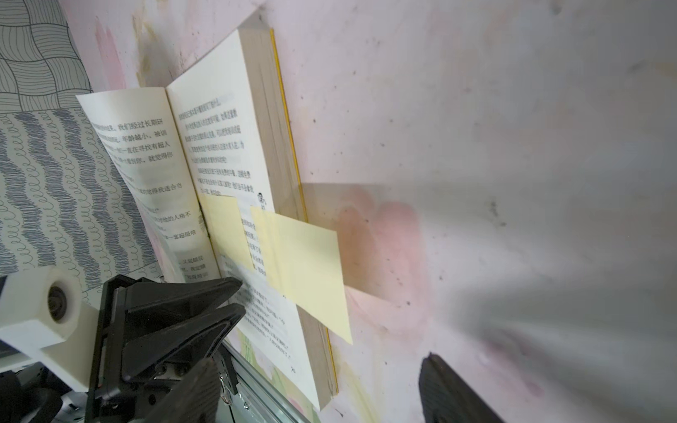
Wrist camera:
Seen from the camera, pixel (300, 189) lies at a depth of 15.0 cm.
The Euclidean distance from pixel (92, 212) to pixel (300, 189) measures 67.1 cm.
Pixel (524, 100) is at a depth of 7.5 cm.
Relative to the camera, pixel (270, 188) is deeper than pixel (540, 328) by 5.1 cm.
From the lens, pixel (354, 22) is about 9.8 cm away.
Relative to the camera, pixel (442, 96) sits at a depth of 8.7 cm.
